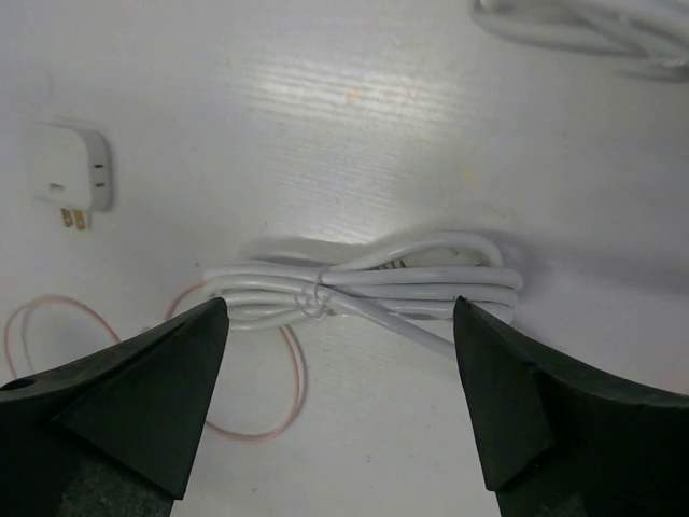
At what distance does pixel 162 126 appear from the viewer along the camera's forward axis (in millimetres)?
265

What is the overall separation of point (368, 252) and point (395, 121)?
0.234ft

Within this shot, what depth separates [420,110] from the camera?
20.8 cm

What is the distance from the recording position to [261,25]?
22.5 cm

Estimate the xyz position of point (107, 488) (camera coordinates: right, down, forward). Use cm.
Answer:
(-4.7, 4.5, 8.0)

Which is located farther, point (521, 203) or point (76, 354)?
point (76, 354)

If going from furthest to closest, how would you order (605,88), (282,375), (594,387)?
(282,375)
(605,88)
(594,387)

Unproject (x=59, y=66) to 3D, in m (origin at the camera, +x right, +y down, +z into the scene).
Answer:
(-0.198, -0.128, 0.282)

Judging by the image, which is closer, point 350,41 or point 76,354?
point 350,41

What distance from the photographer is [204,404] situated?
0.419 ft

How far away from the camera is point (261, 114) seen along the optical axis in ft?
0.784

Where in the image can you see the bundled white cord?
[366,282]

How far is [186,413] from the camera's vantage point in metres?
0.114

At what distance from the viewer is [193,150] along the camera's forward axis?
261 millimetres

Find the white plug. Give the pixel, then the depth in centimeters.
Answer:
(73,172), 28.3 centimeters

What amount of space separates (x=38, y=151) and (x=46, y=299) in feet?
0.437

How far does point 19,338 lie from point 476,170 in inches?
16.62

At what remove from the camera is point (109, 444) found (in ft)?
0.261

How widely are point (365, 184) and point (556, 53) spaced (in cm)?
10.6
